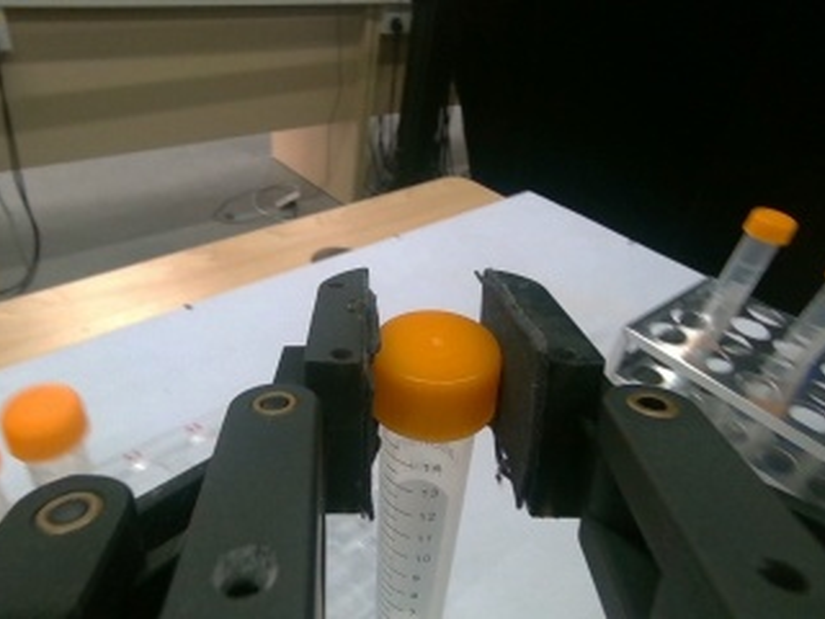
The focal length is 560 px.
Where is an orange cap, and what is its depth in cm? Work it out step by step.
Location: (439, 359)
Edges: (436, 313), (436, 442)
Size in the image = 442 - 313 = 129 px
Physical size ≈ 2.3 cm
Depth = focal length · physical size / size in the image = 560 · 2.3 / 129 = 10.0 cm
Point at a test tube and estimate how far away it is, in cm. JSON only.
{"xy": [45, 419], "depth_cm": 15.4}
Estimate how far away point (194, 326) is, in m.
0.379
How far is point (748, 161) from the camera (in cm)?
96.9
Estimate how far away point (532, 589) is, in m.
0.252
